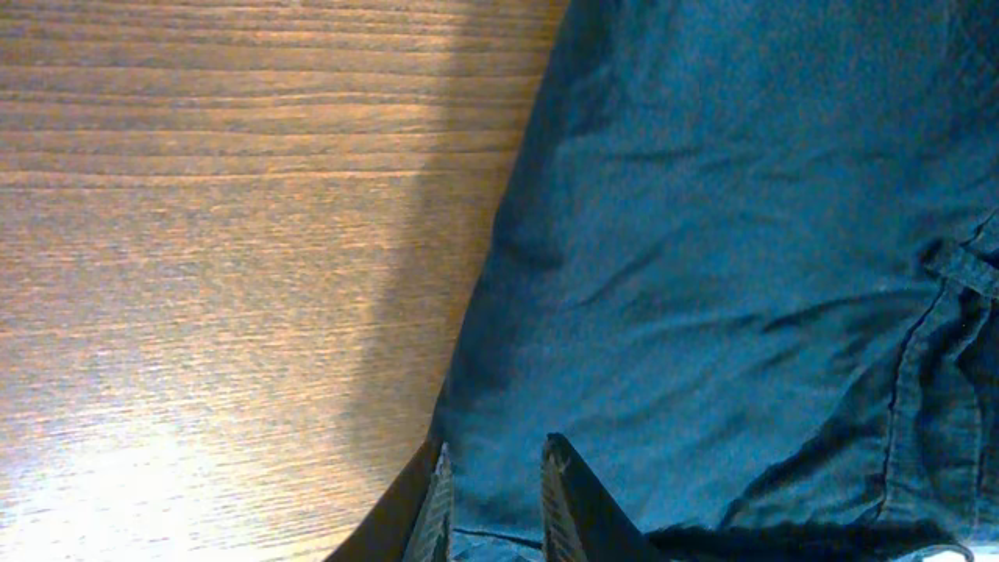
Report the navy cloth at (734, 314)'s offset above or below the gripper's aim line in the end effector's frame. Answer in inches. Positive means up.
-1.1

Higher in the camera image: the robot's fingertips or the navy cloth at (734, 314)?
the navy cloth at (734, 314)

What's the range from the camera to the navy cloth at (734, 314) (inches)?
7.8

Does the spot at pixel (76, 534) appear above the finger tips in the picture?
no

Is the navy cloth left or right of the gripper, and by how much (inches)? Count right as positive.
+3.6

